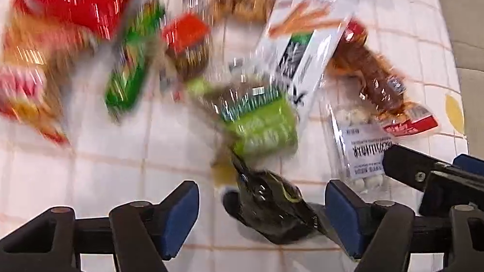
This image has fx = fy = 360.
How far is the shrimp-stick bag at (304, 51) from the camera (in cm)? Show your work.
Physical span ≈ 5.4 cm
Endpoints: (263, 33), (327, 61)
Apparent span = √((327 − 263)² + (61 − 33)²) = 70 px
Distance from the camera = focal length × physical span / apparent span = 360 × 5.4 / 70 = 27.8 cm
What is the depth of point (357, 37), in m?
0.300
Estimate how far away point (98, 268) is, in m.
0.192
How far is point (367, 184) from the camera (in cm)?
27.1
